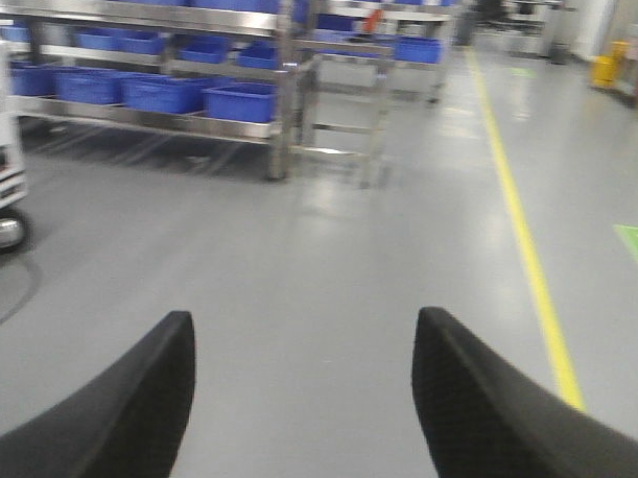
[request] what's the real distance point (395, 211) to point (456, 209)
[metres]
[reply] 0.35m
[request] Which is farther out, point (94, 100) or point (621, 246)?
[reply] Point (94, 100)
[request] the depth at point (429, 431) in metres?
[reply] 0.11m
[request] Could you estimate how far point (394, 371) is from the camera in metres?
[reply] 1.61m
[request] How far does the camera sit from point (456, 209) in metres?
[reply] 2.77m
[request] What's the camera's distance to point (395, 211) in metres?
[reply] 2.69m
